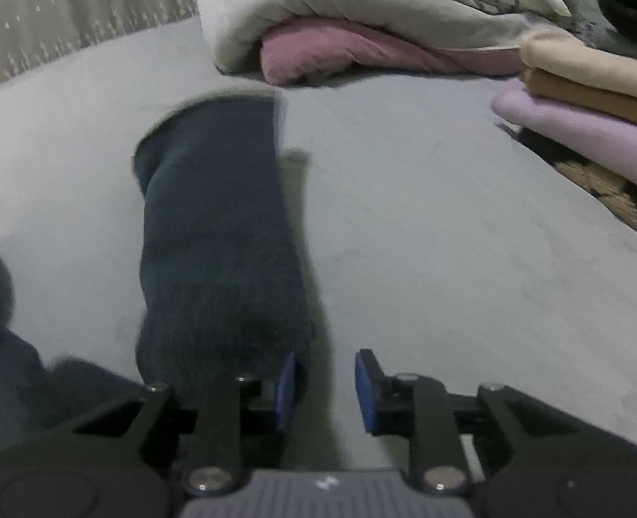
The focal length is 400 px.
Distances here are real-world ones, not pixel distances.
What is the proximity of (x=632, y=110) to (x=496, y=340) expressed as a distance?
0.743 ft

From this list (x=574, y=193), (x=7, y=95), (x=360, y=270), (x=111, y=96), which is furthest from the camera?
(x=7, y=95)

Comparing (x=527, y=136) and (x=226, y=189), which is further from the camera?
(x=527, y=136)

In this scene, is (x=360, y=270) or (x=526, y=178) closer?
(x=360, y=270)

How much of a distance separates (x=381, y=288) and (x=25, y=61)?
264.6cm

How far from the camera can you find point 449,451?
6.1cm

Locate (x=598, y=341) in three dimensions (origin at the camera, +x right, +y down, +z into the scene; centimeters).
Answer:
(15.6, 4.5, 17.8)

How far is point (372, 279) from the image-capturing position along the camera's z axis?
230 mm

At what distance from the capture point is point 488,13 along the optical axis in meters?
0.475

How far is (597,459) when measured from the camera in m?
0.050

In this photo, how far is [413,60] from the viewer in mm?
487

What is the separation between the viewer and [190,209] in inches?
7.36

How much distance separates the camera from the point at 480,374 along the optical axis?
177 millimetres

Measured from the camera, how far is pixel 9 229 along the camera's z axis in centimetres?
31.4

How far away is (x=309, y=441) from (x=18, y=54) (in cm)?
270.0

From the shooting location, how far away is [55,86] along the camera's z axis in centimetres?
74.8

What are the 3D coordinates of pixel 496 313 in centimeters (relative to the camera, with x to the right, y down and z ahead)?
(9.8, 3.0, 20.2)

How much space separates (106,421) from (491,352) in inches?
6.91

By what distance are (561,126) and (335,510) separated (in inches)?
13.90

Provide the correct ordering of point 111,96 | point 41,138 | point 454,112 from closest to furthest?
point 454,112 < point 41,138 < point 111,96

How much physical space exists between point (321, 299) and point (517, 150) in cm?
25.2

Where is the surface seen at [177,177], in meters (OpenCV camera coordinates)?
(-0.078, -0.045, 0.206)

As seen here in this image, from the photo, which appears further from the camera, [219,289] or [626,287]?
[626,287]
